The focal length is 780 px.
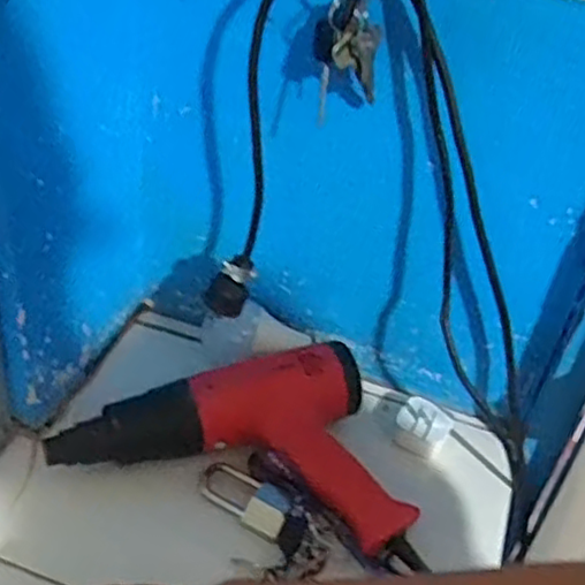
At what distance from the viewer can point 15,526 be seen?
23.33 inches

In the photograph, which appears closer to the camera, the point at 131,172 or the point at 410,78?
the point at 410,78

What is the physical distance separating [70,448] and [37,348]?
87 mm

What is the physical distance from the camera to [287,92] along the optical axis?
628 millimetres

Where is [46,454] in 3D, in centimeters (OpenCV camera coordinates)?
(-19.9, 13.1, 62.4)

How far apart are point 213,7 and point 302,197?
0.577 ft

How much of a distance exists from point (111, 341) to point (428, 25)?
42.0 centimetres

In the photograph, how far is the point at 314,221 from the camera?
708 millimetres

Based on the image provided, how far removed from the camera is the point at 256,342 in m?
0.718

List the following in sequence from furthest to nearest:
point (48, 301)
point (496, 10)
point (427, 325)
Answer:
point (427, 325)
point (48, 301)
point (496, 10)

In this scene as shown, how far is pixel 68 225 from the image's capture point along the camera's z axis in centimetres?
64.0

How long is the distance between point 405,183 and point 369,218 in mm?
51

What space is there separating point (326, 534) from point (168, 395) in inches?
6.71

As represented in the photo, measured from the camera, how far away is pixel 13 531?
591 millimetres

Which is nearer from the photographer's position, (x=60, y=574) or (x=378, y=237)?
(x=60, y=574)

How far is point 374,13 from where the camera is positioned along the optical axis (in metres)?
0.552

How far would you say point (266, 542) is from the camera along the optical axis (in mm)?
609

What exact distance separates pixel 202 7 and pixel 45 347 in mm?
304

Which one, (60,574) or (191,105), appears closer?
(60,574)

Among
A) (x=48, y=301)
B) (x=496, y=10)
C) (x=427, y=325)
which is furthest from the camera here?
(x=427, y=325)

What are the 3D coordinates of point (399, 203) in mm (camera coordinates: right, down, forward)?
(90, -76, 665)

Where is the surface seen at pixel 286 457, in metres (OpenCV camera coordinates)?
(-0.005, 0.136, 0.639)

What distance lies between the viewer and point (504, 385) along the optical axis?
28.32 inches
